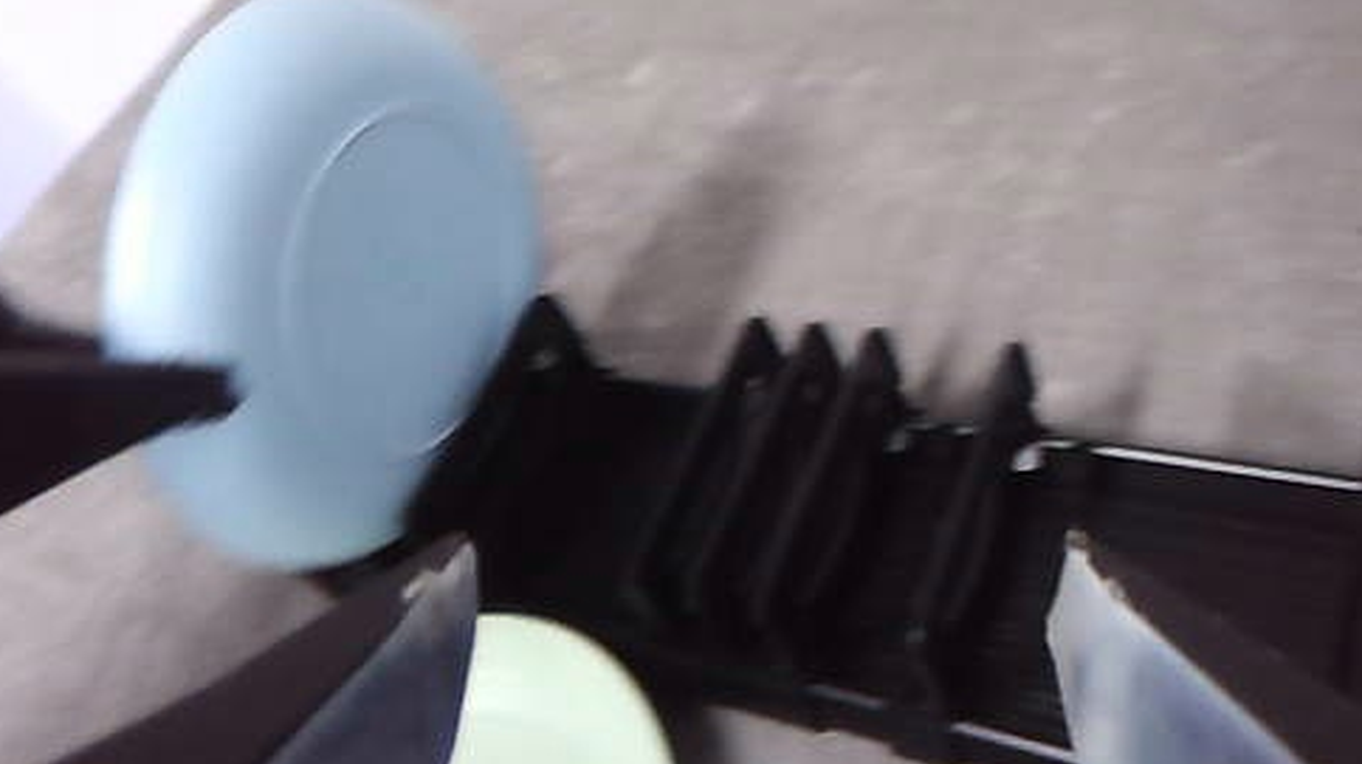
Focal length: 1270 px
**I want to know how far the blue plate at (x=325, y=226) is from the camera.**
around 38.7 centimetres

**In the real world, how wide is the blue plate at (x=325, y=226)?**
around 14.4 centimetres

